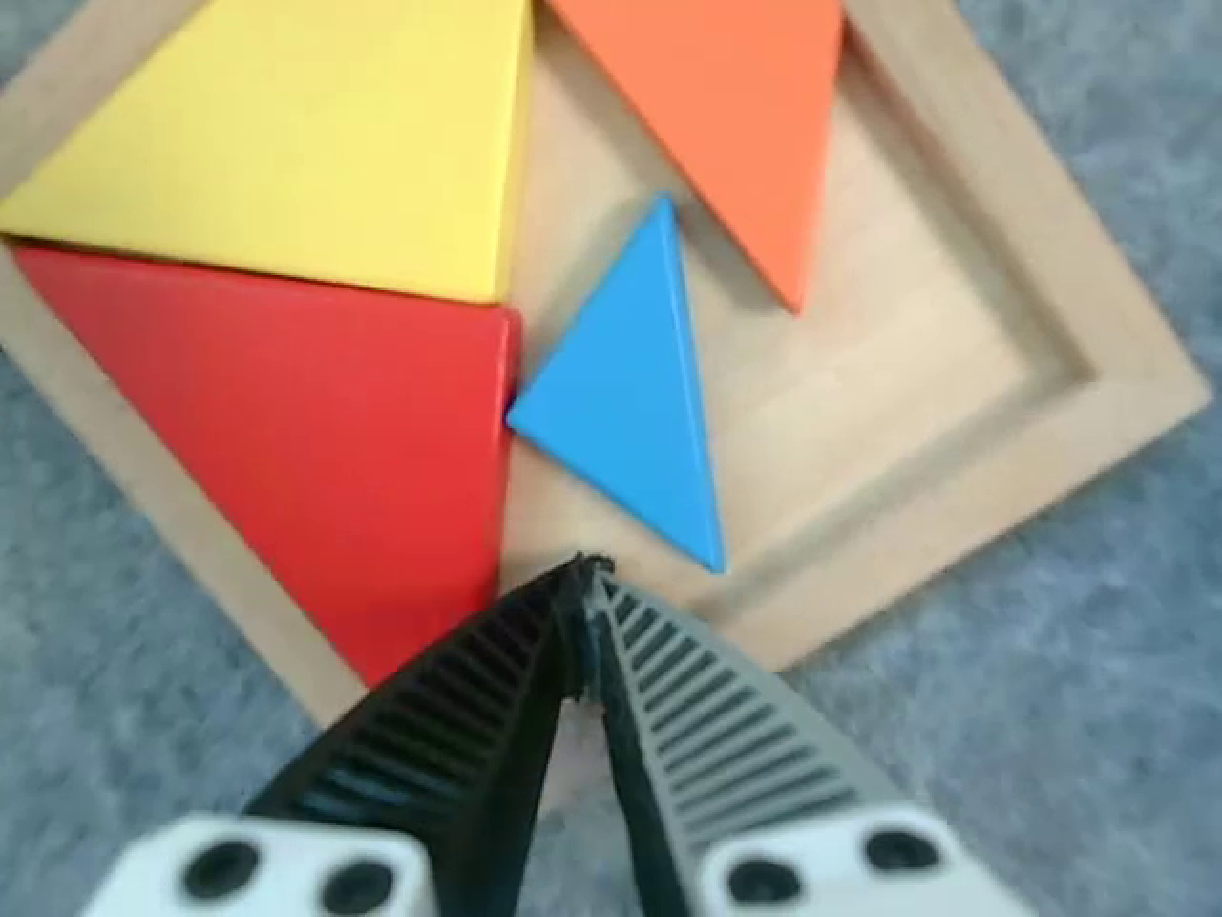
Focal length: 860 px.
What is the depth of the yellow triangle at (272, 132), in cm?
11.5
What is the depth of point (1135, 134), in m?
0.105
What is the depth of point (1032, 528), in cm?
11.5
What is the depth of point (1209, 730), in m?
0.118
